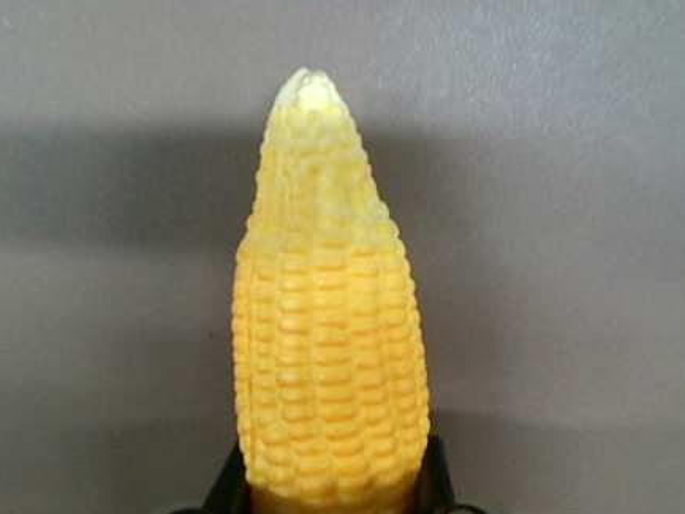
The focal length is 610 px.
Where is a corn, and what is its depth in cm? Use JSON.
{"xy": [333, 394], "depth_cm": 12.7}
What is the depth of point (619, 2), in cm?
14.3
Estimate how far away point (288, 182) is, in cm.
13.1
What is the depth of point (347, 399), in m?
0.13
